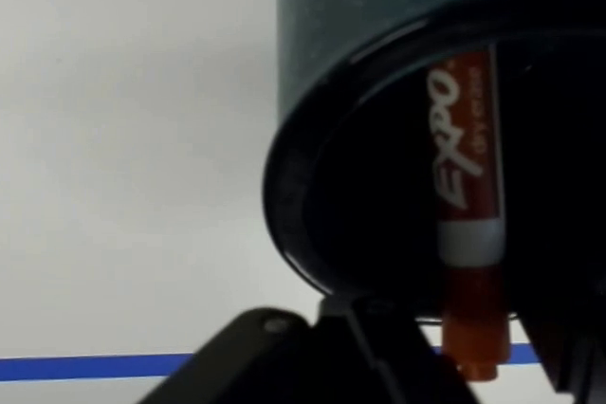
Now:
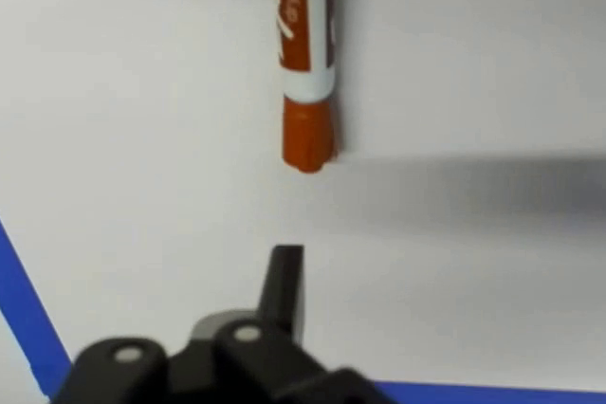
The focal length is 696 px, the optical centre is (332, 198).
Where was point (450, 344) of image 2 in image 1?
[59, 326]
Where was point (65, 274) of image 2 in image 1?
out of view
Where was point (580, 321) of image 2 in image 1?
[159, 306]
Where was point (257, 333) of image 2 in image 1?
on the gripper
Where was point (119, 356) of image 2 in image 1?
on the gripper
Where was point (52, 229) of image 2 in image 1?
out of view
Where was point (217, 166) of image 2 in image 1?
out of view
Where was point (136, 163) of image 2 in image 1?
out of view
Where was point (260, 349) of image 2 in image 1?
on the gripper
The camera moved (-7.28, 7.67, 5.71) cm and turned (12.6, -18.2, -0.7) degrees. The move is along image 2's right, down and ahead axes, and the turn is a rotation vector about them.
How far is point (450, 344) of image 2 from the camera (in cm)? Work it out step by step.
Match in image 1: (59, 326)
Lens distortion: small
Corrected for the turn = (59, 326) rotated by (-12.6, 18.2, 0.7) degrees = (282, 477)
Parallax in x = 282 - 450 = -168 px
Pixels from centre = 282 - 332 = -50 px
Depth = (focal length × move right - pixels from centre × move ahead) / parallax = (696 × (-7.28) - (-50) × 5.71) / (-168) = (-5066.88 - (-285.5)) / (-168) = -4781.38 / (-168) = 28.5 cm
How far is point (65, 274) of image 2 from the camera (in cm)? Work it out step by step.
Match in image 1: out of view, so can't triangulate
Estimated depth ≈ 29.8 cm
